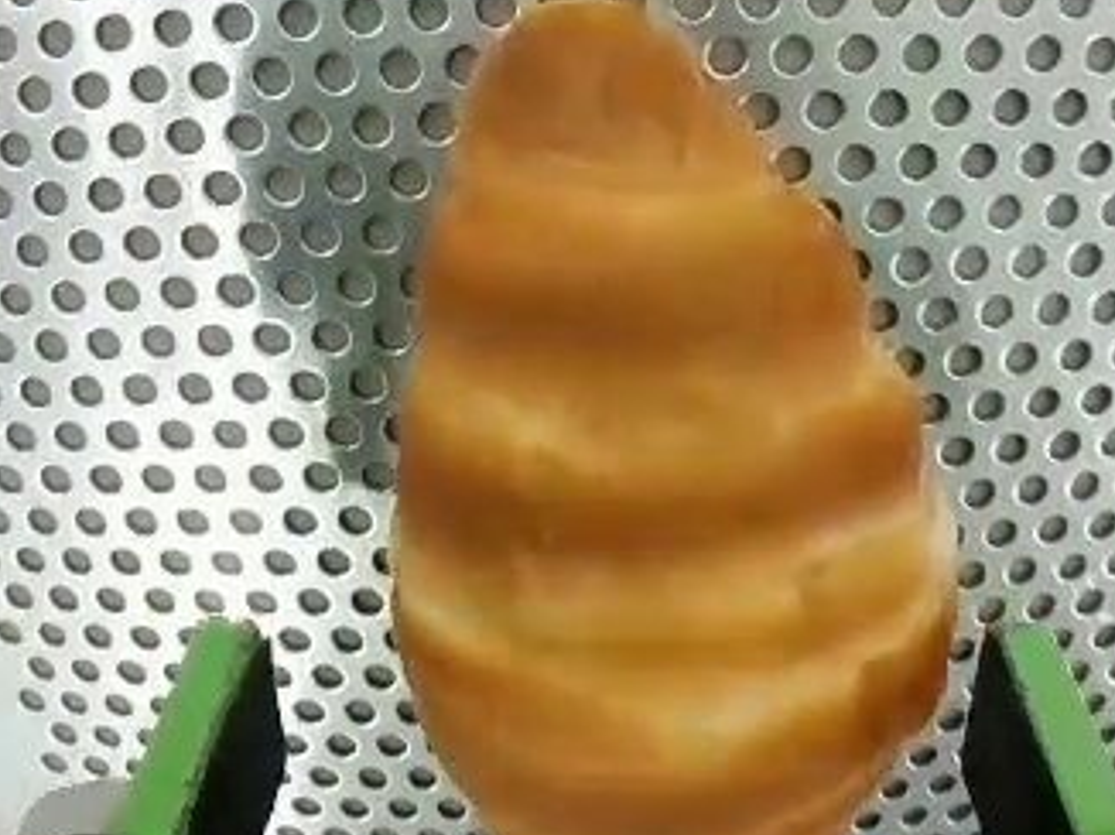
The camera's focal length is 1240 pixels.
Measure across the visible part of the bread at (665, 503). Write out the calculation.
Real span ≈ 6.0 cm
Edges: (398, 503), (935, 503)
Span in the image = 935 - 398 = 537 px
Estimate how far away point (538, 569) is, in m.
0.123
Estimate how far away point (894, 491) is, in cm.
13.0
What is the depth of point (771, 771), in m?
0.129
